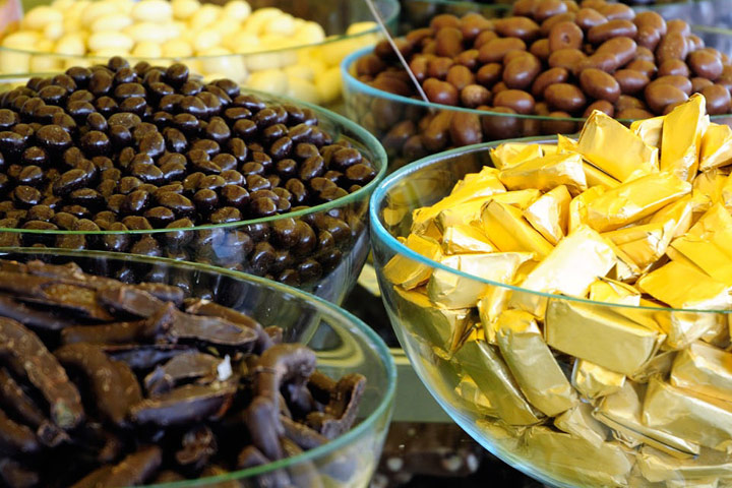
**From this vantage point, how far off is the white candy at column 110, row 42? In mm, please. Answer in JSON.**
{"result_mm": 776}

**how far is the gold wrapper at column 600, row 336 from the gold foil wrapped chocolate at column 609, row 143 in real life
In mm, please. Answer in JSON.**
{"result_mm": 108}

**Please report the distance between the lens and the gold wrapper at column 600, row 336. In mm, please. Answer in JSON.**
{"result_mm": 455}

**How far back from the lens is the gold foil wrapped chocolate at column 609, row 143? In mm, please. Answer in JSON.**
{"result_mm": 534}

